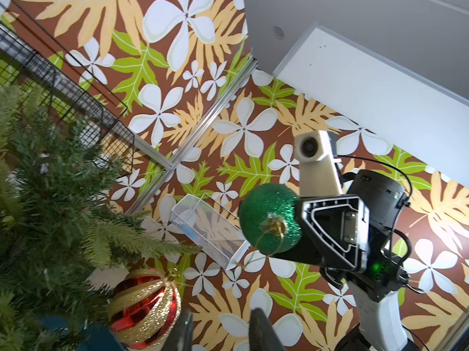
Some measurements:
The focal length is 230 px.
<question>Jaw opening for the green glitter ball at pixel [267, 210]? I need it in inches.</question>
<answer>around 1.7 in</answer>
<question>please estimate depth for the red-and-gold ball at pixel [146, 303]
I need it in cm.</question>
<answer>around 22.5 cm</answer>
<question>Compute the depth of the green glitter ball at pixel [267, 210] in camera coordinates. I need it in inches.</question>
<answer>around 7.0 in</answer>
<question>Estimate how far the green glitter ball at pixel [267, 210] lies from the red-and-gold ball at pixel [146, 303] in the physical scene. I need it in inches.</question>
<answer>around 5.9 in</answer>
